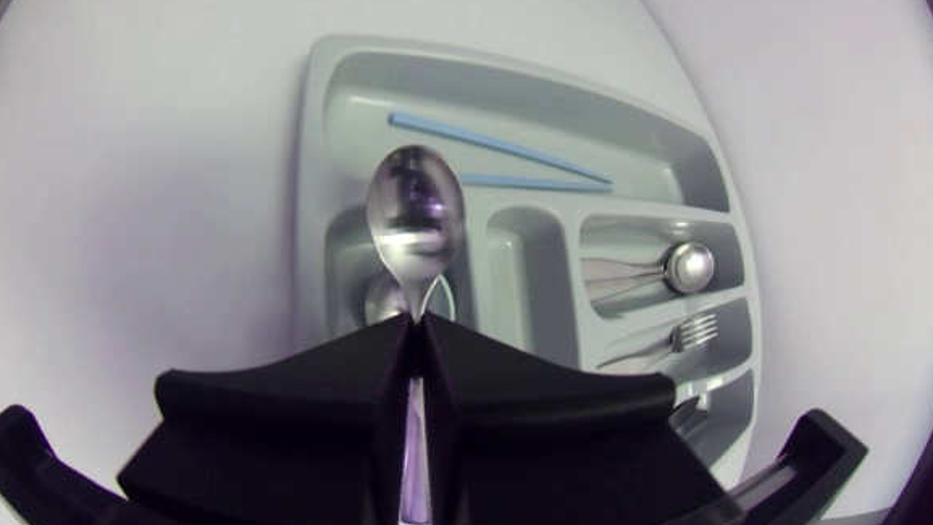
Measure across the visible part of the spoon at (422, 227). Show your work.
True size ≈ 2.9 cm
Edges: (378, 250), (461, 208)
Apparent size = √((461 − 378)² + (250 − 208)²) = 93 px
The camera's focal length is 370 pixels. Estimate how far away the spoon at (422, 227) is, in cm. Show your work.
Distance from the camera = focal length × true size ÷ apparent size = 370 × 2.9 ÷ 93 = 11.5 cm
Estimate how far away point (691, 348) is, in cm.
24.5
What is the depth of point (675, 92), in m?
0.398
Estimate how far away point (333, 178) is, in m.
0.142
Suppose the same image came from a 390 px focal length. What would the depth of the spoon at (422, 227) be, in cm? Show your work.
Distance from the camera = focal length × true size ÷ apparent size = 390 × 2.9 ÷ 93 = 12.2 cm
